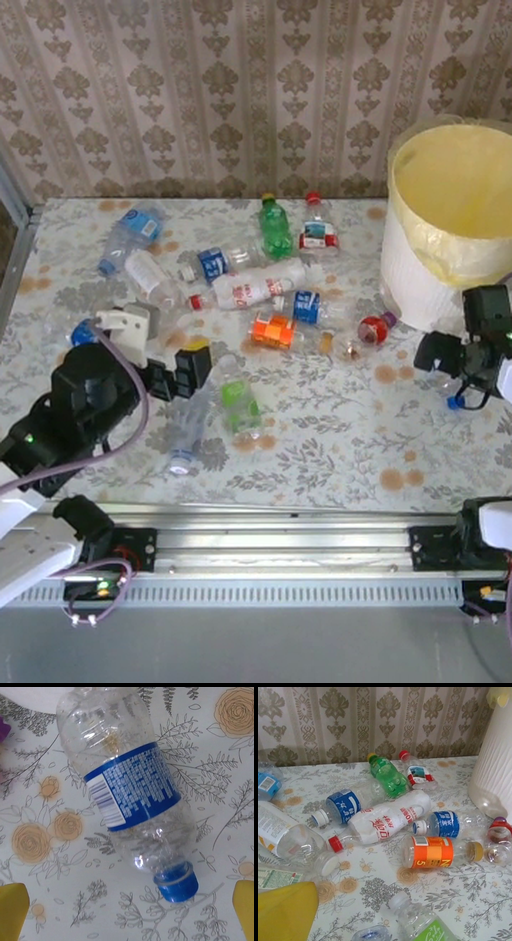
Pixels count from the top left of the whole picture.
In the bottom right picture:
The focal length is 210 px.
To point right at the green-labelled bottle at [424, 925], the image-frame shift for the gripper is down.
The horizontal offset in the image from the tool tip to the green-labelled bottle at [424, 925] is 0.01 m to the right.
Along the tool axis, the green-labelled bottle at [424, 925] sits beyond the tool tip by 0.11 m.
